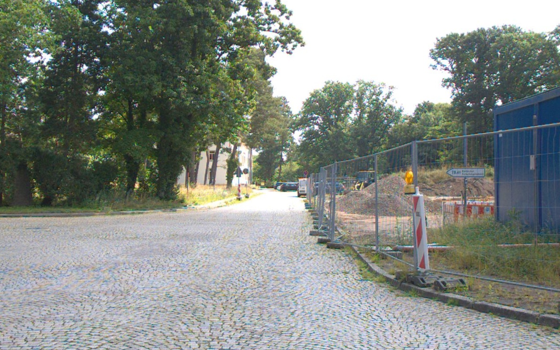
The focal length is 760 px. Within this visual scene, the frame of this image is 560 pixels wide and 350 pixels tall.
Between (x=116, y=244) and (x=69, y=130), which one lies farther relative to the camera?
(x=69, y=130)

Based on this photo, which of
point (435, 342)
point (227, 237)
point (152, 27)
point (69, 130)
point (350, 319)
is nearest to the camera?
point (435, 342)

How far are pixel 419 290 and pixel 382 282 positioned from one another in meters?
1.40

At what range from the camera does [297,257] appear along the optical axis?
16.3m

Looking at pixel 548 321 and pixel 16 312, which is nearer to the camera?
pixel 548 321

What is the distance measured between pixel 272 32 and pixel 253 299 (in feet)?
131

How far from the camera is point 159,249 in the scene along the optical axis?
56.8 ft

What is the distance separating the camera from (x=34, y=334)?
756cm

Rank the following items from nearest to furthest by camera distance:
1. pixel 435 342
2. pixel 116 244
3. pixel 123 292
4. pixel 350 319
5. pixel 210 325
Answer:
pixel 435 342 → pixel 210 325 → pixel 350 319 → pixel 123 292 → pixel 116 244

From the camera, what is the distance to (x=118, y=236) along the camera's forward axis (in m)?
21.8

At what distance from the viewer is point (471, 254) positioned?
1308cm

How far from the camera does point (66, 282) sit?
1191 centimetres

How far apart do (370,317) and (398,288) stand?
2.59m

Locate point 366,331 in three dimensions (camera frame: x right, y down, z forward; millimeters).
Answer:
(918, 1577, 8067)

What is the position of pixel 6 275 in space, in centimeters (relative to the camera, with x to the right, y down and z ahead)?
(-474, 167, 1295)

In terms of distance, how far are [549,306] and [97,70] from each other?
36.8 m

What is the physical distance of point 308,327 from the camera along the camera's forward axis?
8248 mm

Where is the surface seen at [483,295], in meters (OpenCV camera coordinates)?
(2.60, 1.47, 9.81)

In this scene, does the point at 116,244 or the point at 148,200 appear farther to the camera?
the point at 148,200

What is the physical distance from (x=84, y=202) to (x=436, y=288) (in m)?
34.4

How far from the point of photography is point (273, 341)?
7538 millimetres

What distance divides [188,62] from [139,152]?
568cm

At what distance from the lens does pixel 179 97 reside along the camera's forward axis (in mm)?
40541
